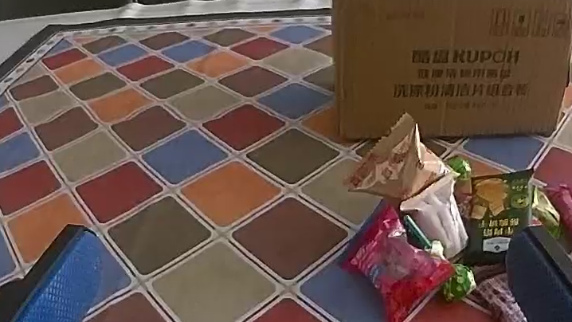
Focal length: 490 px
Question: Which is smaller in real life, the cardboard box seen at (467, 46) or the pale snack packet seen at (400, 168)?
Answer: the pale snack packet

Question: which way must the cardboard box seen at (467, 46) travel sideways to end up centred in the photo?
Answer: left

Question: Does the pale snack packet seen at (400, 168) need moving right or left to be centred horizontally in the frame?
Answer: left

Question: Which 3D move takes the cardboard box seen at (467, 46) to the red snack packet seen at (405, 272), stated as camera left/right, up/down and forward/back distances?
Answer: left: 8.2 cm, down: 15.2 cm, back: 13.3 cm

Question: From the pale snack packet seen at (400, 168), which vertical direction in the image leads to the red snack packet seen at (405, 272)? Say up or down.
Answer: down

